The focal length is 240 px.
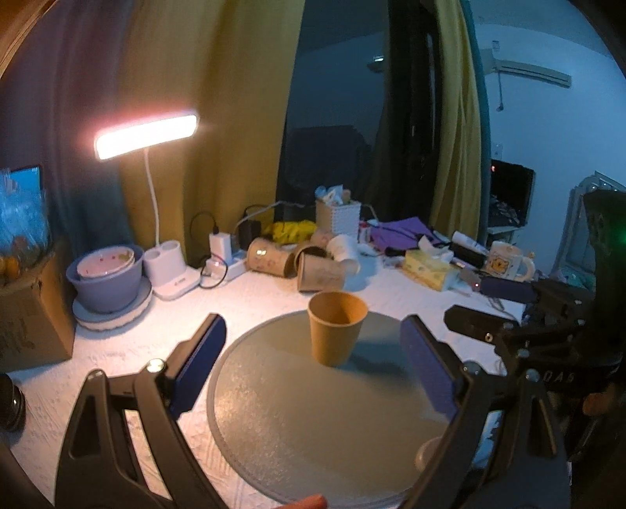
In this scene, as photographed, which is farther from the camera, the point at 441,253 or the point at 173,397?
the point at 441,253

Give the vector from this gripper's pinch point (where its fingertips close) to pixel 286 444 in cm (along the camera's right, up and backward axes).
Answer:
(-2.5, -15.6, -5.5)

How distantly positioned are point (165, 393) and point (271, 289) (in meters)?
0.406

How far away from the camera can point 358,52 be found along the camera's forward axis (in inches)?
34.87

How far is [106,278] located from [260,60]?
0.531 meters

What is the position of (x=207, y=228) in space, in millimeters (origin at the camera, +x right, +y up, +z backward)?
(-238, 61, -510)

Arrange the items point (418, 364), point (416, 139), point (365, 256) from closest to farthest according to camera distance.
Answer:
point (418, 364) < point (365, 256) < point (416, 139)

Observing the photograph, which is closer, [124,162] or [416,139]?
[124,162]

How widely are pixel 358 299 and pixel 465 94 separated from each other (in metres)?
1.416

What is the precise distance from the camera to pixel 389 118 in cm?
109.4

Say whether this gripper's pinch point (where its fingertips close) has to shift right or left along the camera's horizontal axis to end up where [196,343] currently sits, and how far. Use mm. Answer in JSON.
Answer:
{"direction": "left", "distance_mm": 47}

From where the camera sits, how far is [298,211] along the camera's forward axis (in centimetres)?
69.8

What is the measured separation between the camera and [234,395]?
234 mm

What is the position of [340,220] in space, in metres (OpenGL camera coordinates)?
(0.077, 0.094, -0.641)

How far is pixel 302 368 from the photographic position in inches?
11.21

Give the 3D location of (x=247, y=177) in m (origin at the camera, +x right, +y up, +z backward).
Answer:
(-0.146, 0.177, -0.517)

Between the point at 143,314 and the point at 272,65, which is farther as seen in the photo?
the point at 272,65

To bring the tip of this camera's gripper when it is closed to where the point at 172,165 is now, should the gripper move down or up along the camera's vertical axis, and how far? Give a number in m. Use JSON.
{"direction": "up", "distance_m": 0.207}

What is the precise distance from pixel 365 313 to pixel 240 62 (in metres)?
0.554

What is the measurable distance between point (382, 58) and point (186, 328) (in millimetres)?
1544

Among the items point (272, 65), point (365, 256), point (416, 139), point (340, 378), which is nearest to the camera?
point (340, 378)

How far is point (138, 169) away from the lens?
0.338m

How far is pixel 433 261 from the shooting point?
0.490 metres

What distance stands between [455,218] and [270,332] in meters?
1.155

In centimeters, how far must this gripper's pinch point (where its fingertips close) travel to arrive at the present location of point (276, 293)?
33.5

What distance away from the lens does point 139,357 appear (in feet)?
0.845

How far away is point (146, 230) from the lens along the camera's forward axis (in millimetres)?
407
